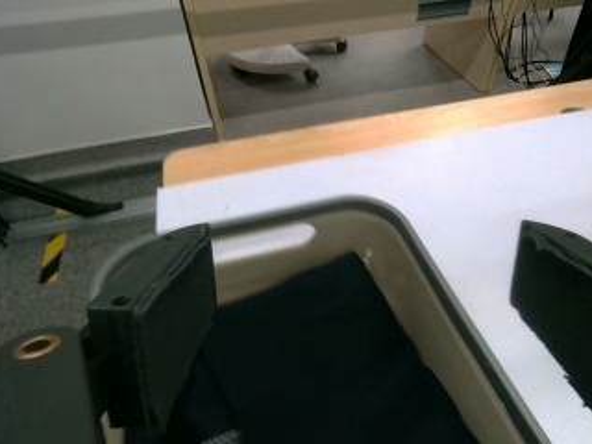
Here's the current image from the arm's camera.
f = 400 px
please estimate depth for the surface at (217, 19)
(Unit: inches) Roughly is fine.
About 51 in from the camera.
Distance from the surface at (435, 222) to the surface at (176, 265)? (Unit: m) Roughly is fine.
Estimated: 0.33 m.
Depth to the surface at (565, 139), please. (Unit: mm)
Its depth is about 451 mm.
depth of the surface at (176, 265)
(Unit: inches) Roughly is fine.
The camera is 3 in from the surface at (176, 265).
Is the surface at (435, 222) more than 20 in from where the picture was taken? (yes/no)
no
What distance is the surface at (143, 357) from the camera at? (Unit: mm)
Somewhere near 67 mm.
